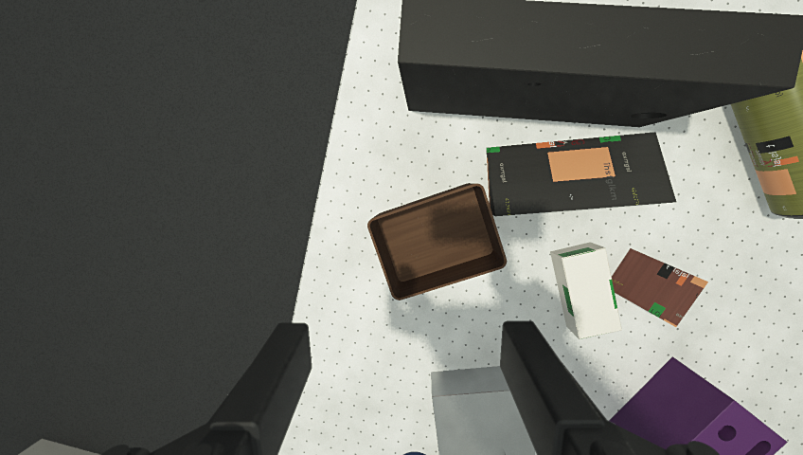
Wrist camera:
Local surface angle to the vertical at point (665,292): 31 degrees
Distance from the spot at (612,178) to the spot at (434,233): 0.158 m
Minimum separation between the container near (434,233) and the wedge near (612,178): 0.005 m
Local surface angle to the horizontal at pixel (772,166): 79 degrees
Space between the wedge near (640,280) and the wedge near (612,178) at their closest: 0.041 m
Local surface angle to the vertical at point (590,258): 89 degrees
